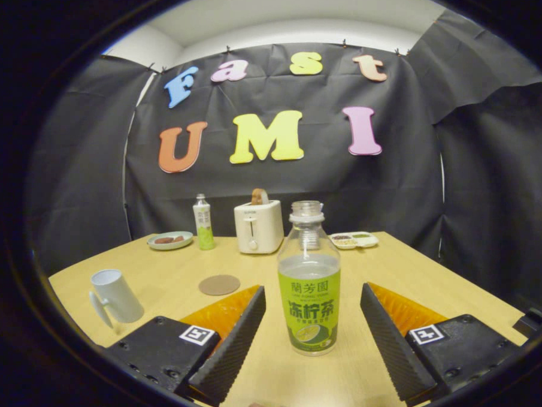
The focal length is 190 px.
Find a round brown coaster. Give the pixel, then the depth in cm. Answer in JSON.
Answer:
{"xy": [219, 285], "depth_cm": 39.8}

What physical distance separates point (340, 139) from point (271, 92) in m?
0.47

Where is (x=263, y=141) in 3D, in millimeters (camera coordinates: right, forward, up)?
(-47, 859, 326)

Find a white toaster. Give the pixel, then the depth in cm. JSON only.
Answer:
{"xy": [258, 226], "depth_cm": 58.0}

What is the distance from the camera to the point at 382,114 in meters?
0.74

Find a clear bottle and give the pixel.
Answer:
(309, 279)

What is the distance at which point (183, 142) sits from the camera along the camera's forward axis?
91.4 cm

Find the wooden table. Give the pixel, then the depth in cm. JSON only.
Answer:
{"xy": [441, 291], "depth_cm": 22.0}

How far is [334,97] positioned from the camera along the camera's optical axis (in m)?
0.80

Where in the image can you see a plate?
(169, 240)

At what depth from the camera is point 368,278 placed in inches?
14.06

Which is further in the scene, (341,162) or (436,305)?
(341,162)

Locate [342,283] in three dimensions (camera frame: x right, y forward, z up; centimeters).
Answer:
(14.5, 35.8, -19.8)

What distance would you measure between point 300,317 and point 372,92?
3.669 ft

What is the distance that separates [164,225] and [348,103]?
1.18m

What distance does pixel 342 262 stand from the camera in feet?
1.53

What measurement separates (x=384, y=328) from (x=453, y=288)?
0.34m

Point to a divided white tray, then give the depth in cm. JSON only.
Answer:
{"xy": [353, 239], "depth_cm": 60.5}

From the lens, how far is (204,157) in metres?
0.90

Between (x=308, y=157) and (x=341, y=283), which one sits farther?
(x=308, y=157)

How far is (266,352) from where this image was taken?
183 millimetres

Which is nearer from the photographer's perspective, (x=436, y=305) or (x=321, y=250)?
(x=321, y=250)

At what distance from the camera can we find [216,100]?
89.1 cm
